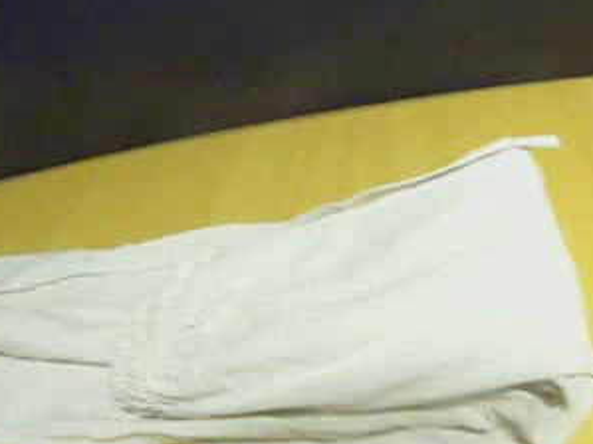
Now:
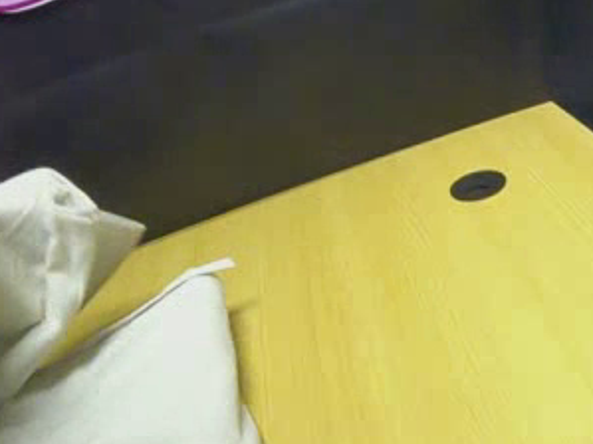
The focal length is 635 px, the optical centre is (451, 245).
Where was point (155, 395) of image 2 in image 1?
[469, 290]
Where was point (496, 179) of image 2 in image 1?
out of view
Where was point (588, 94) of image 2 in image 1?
out of view
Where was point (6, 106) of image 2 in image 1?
out of view
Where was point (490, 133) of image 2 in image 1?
out of view
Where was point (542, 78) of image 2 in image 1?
out of view
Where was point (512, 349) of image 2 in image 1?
out of view
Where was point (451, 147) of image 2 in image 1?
out of view
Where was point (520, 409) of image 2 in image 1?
out of view
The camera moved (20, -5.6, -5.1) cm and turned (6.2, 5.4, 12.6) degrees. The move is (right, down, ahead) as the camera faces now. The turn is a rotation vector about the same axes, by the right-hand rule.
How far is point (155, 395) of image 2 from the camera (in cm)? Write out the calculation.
Match in image 1: (469, 290)
Lens distortion: too large to triangulate
Estimated depth ≈ 40.7 cm
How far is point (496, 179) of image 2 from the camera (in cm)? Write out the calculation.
Match in image 1: out of view, so can't triangulate
Estimated depth ≈ 61.8 cm
